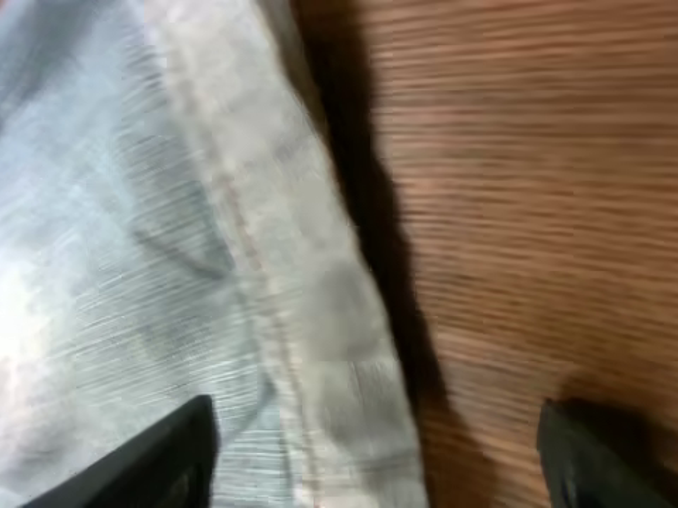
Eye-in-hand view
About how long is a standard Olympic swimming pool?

50 metres

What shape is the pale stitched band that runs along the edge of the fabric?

It is a long, narrow strip.

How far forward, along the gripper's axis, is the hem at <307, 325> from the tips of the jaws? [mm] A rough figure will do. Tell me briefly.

28 millimetres along the approach axis.

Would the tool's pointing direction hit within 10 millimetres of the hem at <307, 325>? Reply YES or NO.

NO

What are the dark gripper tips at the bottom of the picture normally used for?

They are normally used for grasping and holding objects.

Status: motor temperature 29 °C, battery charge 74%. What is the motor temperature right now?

The motor temperature is 29 °C.

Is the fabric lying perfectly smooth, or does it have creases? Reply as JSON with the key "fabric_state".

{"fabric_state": "creased"}

